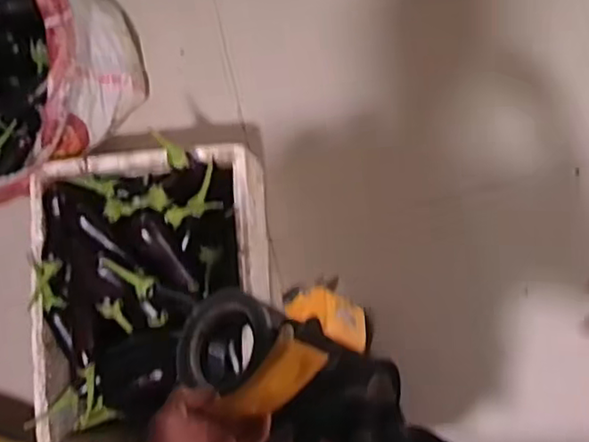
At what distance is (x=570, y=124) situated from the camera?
4.439ft

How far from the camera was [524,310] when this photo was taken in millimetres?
1348

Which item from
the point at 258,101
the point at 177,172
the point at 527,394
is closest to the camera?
the point at 177,172

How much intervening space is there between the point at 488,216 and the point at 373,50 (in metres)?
0.46

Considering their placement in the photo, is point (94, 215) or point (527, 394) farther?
point (527, 394)

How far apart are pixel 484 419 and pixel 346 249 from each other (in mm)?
471

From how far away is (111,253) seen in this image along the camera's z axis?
118.2 centimetres

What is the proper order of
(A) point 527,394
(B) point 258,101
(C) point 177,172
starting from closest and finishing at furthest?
1. (C) point 177,172
2. (A) point 527,394
3. (B) point 258,101

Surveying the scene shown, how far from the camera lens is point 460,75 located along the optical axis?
4.661 feet

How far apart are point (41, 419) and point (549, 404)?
100.9 centimetres

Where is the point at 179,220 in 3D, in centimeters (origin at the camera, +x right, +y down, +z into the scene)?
(-22.1, -0.1, 120.4)

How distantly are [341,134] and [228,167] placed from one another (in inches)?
14.17

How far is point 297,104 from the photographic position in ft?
4.79

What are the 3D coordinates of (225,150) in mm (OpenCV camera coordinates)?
(-132, -136, 1208)

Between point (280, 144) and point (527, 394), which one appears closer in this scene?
point (527, 394)

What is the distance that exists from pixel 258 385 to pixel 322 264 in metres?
0.91

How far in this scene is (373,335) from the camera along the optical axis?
4.696 ft

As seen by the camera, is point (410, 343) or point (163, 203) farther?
point (410, 343)

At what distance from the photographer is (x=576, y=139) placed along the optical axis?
4.419ft

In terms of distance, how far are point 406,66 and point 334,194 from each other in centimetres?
33.6

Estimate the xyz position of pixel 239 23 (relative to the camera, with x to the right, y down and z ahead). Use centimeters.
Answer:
(-13.0, -46.6, 148.1)

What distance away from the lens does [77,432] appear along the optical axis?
3.937 ft

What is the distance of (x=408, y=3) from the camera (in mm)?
1427
